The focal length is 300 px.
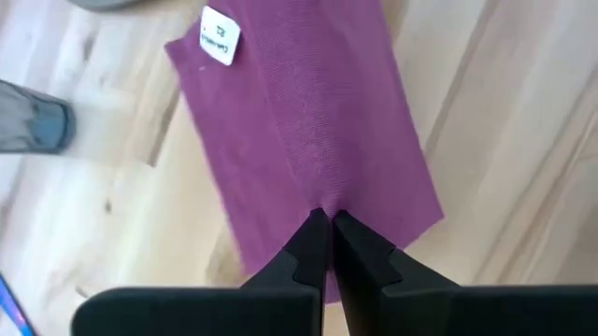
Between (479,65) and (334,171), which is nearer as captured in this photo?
(334,171)

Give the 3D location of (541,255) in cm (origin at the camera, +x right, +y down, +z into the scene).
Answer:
(16.1, 5.6, 20.0)

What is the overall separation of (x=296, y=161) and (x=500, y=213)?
173mm

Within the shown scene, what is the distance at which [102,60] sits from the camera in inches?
12.60

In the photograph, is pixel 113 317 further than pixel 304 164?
No

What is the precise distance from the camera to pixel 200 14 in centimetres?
28.8

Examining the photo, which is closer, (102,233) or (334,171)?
(334,171)

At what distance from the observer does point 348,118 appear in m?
0.110

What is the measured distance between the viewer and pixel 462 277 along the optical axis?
0.213 meters

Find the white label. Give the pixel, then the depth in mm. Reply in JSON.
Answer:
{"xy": [220, 35], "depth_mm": 253}

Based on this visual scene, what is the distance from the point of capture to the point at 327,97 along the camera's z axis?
4.20 inches

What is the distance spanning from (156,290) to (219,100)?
25.4 cm

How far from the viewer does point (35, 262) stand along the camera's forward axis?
1.088 ft

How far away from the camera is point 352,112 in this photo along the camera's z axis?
111 millimetres

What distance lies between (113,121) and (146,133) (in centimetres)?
4.5

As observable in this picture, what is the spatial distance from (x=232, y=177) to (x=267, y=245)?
0.066m

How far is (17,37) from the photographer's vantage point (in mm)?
361

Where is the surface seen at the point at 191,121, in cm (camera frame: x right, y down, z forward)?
(-10.4, -4.6, 28.4)
